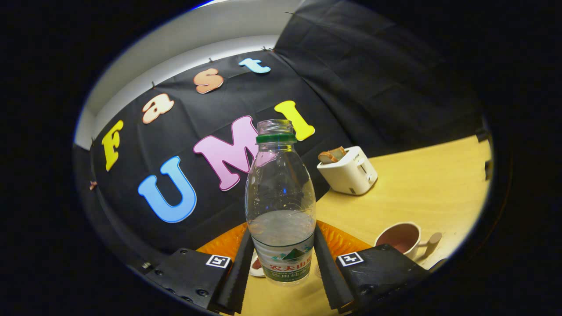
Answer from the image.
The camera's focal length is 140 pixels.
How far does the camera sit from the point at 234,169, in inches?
The depth of the point at 234,169 is 24.1 inches.

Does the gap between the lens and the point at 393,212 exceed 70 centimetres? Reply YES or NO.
NO

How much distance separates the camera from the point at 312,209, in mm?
The point at 312,209 has a depth from the camera of 108 millimetres.

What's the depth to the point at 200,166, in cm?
The point at 200,166 appears at a camera distance of 56.2 centimetres.

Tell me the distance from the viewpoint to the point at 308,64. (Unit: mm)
The distance between the lens and the point at 308,64 is 838 millimetres.

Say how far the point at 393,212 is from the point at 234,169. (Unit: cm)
Going straight from the point at 393,212 to the point at 234,169 covers 62.2 centimetres.

